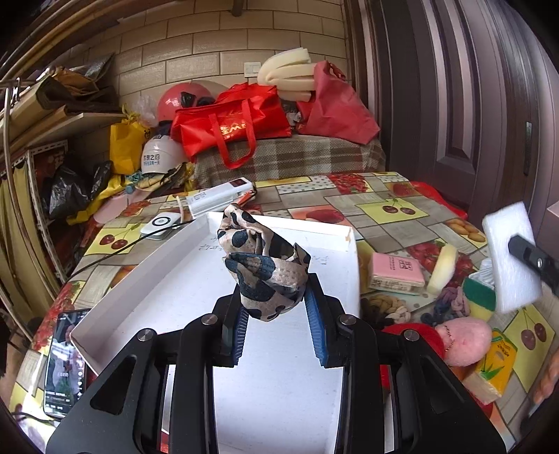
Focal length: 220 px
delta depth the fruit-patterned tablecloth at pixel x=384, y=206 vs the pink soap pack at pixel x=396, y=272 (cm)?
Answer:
Roughly 23.2 cm.
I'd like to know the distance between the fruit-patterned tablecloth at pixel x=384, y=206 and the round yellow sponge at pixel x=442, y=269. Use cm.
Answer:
Roughly 28.6 cm.
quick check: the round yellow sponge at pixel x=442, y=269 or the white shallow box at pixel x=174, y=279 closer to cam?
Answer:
The round yellow sponge.
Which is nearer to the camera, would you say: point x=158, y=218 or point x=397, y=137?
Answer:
Point x=158, y=218.
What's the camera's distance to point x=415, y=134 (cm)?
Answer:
Roughly 74.0 cm.
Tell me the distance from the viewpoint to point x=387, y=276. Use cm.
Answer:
Roughly 22.6 cm.
